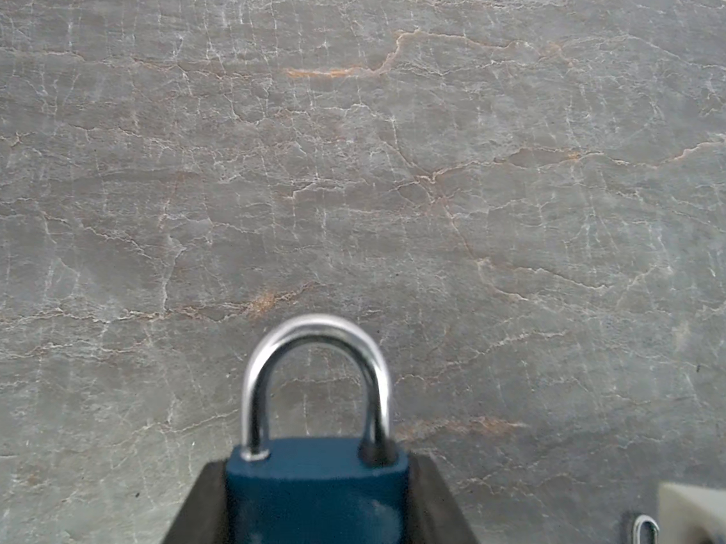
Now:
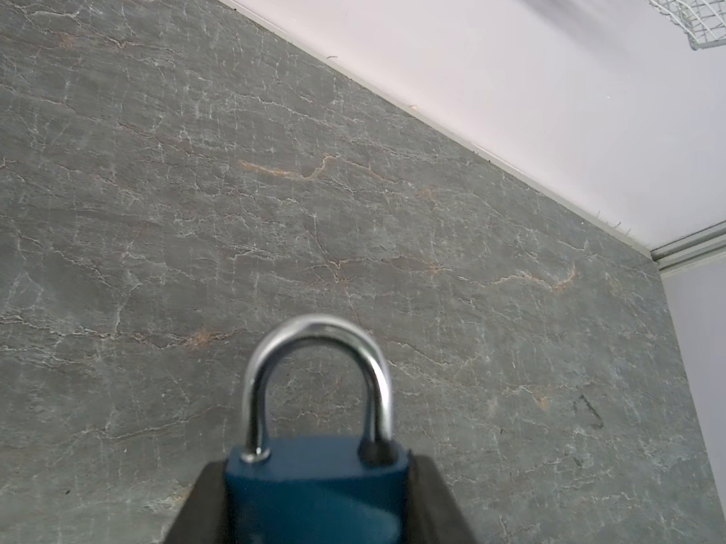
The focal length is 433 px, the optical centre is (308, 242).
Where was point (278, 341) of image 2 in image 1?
moved
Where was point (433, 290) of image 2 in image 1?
[576, 188]
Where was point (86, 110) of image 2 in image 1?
[95, 53]
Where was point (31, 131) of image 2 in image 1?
[40, 94]
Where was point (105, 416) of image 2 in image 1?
[165, 407]
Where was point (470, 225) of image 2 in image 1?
[628, 83]
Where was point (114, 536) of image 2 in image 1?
hidden
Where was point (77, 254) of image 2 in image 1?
[109, 227]
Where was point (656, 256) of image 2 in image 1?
out of view
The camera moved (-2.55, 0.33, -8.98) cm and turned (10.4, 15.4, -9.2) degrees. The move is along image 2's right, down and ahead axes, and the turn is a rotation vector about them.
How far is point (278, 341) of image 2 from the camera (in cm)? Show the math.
Same point in image 1: it moved, so can't triangulate
Estimated depth ≈ 8.8 cm
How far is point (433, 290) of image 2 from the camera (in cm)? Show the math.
Same point in image 1: (576, 188)
Lens distortion: small
With the camera's turn undone = (576, 188) rotated by (-10.4, -15.4, 9.2) degrees = (434, 299)
Disparity in y = 299 - 290 = 9 px, too small to triangulate
Estimated depth ≈ 47.2 cm
